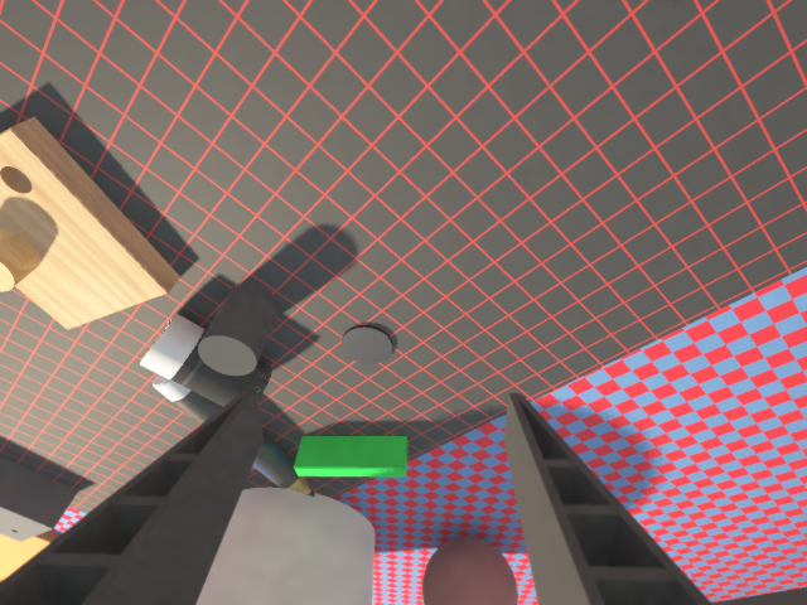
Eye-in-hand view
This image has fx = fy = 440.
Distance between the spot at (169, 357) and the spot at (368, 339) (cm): 8.4 centimeters
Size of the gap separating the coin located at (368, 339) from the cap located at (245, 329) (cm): 3.0 centimeters
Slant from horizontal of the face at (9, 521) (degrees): 0°
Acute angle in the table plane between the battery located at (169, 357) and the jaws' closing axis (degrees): 43°
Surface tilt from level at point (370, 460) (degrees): 89°
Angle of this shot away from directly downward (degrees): 40°
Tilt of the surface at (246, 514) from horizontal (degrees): 86°
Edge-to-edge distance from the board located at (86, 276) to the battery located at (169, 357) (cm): 1.2 centimeters
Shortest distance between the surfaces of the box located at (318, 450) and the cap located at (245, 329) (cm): 8.8 centimeters
